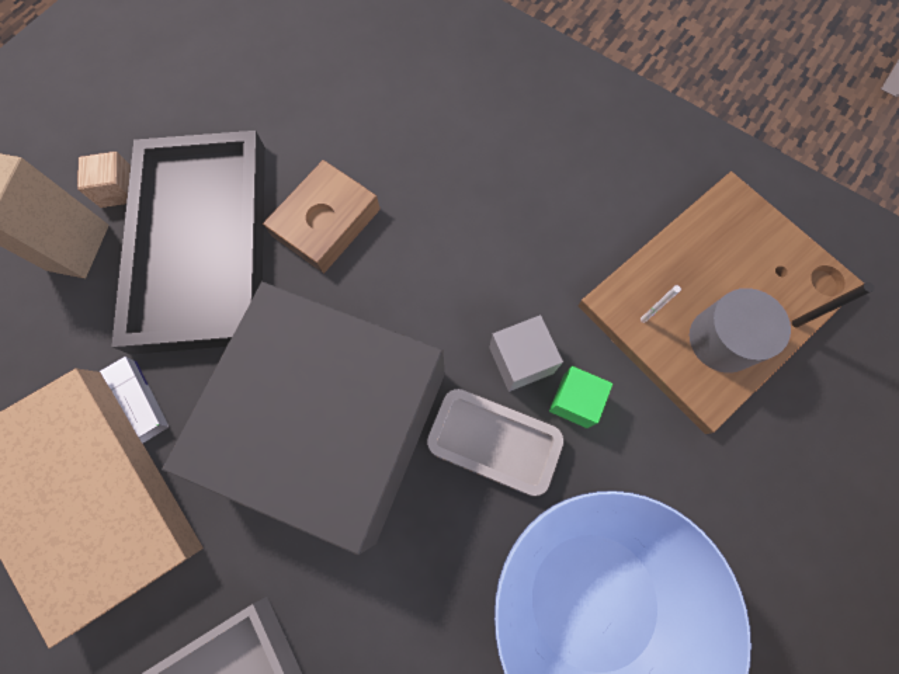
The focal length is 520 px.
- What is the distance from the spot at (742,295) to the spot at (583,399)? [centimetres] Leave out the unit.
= 12
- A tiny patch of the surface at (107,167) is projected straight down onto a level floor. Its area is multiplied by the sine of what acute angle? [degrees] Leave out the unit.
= 88
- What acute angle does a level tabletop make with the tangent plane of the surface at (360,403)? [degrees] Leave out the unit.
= 0
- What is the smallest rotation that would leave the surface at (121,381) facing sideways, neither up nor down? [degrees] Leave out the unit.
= 90
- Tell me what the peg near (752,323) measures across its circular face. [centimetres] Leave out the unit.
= 5
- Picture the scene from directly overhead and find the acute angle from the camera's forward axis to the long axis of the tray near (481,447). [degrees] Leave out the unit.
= 66
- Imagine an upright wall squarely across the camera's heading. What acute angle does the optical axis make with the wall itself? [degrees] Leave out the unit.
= 17
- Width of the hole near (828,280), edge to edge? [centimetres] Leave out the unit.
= 2
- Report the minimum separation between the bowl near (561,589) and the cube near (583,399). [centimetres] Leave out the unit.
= 5
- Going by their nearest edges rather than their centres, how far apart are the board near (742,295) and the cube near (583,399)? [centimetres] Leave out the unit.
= 3
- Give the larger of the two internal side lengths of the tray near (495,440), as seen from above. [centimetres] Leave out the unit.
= 7
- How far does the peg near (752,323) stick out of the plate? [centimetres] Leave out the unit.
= 4
